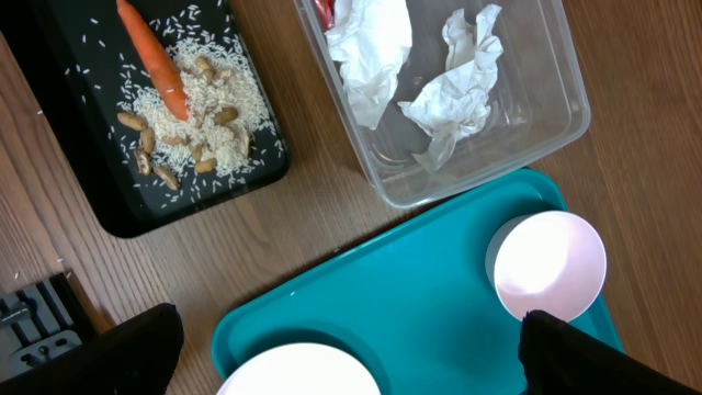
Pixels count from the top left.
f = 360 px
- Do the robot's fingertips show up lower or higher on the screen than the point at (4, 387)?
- higher
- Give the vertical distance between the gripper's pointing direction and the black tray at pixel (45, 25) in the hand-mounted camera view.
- 7.2 centimeters up
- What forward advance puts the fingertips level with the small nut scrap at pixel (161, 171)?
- ~25.5 centimeters
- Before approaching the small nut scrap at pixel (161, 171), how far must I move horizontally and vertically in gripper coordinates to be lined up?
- 18.9 centimeters left, 5.8 centimeters down
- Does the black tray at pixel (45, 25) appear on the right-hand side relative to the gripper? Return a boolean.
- false
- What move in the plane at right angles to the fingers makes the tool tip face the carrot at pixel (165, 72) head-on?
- 17.0 centimeters left, 3.4 centimeters up
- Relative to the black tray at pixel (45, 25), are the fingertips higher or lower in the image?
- lower
